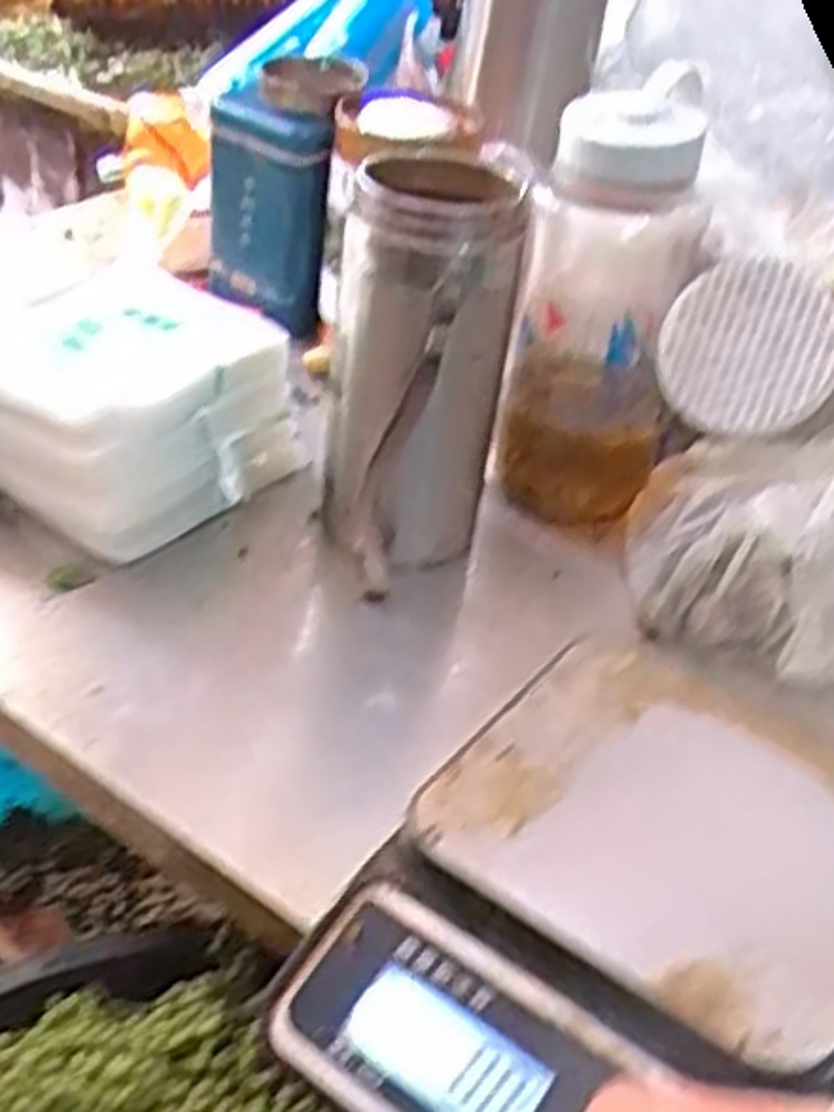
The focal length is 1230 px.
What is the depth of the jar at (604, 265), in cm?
62.9
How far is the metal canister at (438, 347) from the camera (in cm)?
57.3
